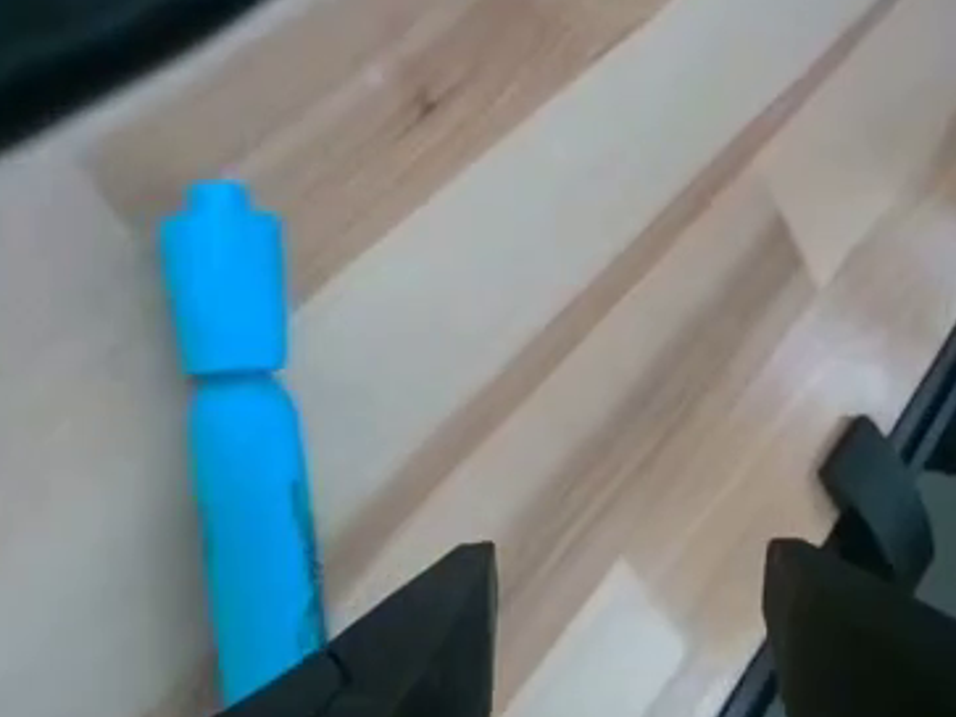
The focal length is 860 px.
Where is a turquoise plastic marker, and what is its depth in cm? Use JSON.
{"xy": [219, 238], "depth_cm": 12.8}
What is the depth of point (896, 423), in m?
0.27
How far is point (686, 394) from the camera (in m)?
0.21
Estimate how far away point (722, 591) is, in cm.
21.6
